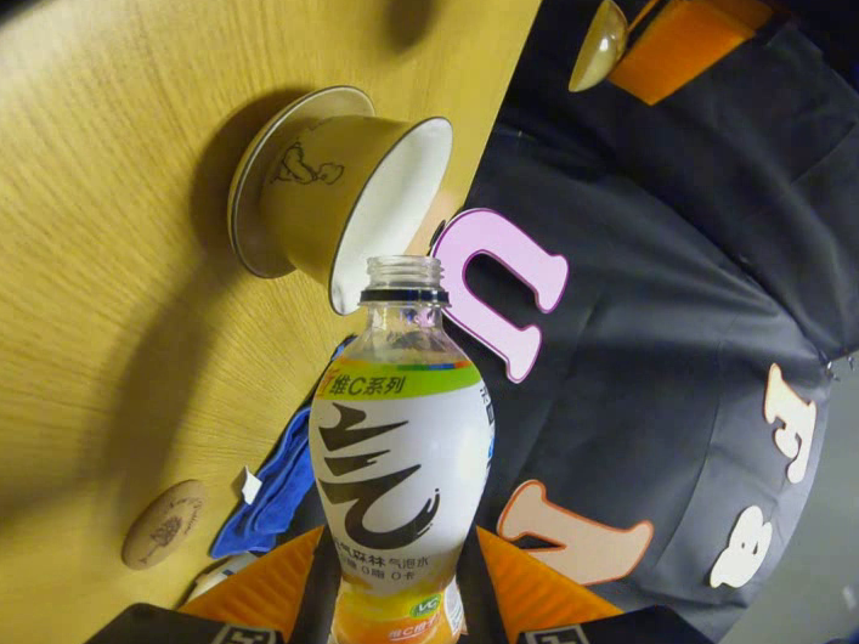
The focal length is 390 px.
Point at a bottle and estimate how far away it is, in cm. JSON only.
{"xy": [399, 407], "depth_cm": 9.4}
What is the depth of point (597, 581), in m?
0.56
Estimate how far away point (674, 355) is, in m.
0.65
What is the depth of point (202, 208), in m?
0.11
